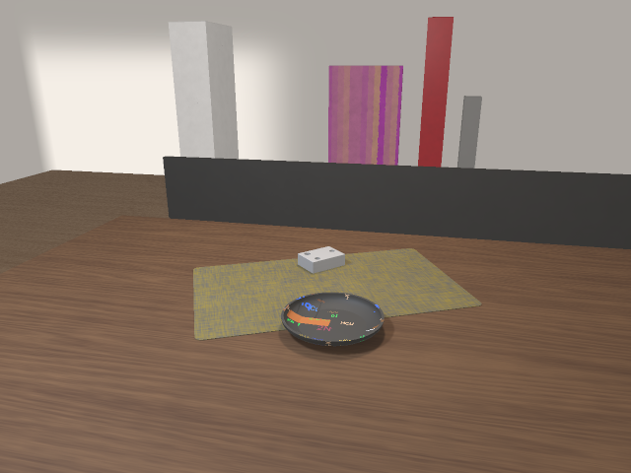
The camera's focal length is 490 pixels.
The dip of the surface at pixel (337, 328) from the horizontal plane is 0 deg.
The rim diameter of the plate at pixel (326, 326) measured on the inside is 15.3 cm.
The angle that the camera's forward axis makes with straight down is 71 deg.
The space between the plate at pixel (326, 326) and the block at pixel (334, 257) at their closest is 13.1 cm.
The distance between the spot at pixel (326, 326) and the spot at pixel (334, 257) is 24.6 cm.
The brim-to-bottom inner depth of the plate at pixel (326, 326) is 1.9 cm.
